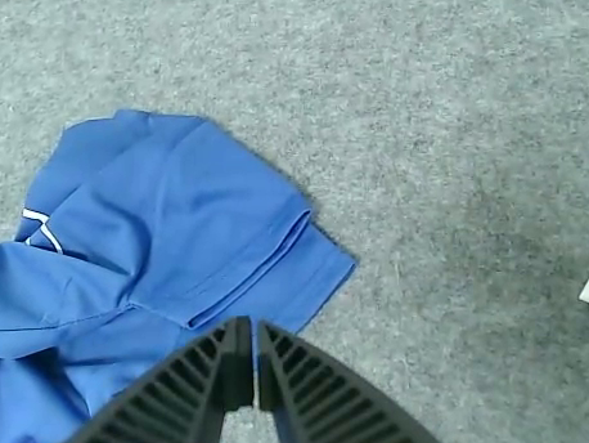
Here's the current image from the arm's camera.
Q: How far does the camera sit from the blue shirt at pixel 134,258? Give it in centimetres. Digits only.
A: 34.8
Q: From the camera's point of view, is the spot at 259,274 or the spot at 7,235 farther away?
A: spot at 7,235
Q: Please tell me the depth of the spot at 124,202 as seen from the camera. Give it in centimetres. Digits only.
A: 36.0
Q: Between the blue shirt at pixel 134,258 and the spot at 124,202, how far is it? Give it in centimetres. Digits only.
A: 3.7
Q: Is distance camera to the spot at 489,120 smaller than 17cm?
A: No
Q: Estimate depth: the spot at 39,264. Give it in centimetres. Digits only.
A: 34.4
